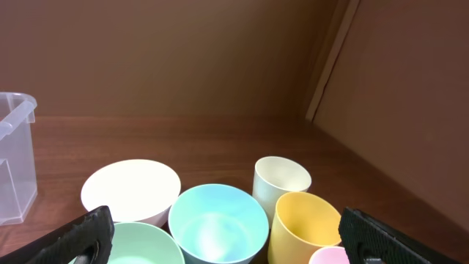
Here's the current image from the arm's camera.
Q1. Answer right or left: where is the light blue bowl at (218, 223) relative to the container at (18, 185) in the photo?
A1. right

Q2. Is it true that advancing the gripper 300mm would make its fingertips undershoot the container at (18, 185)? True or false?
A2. false

